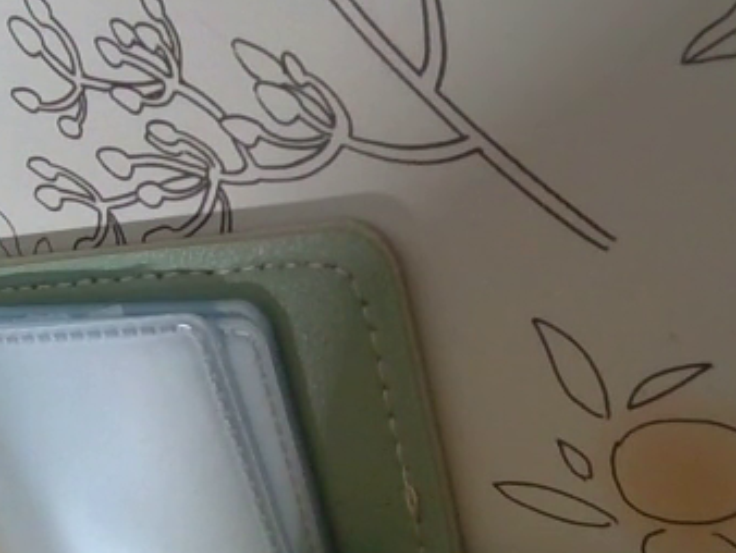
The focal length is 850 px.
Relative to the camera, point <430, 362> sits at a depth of 8.0 centimeters.
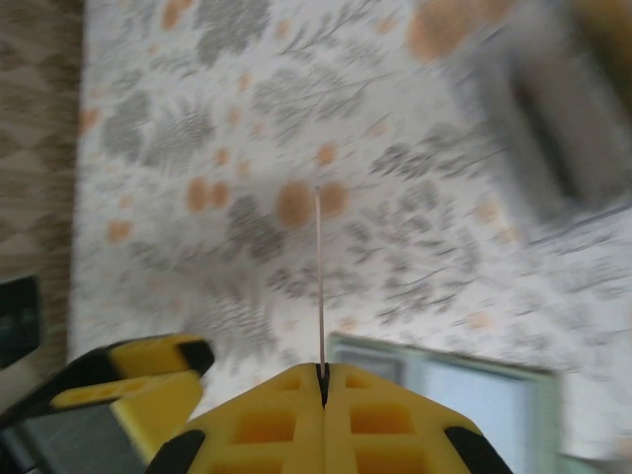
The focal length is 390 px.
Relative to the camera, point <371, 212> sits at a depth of 28.6 centimeters.
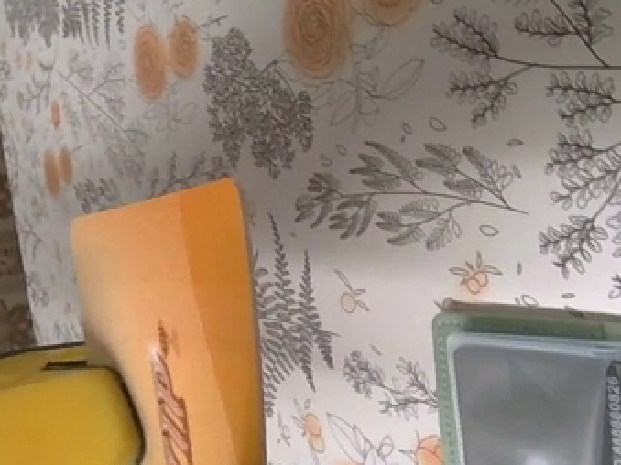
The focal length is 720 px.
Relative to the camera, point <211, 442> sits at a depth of 9.4 centimeters.
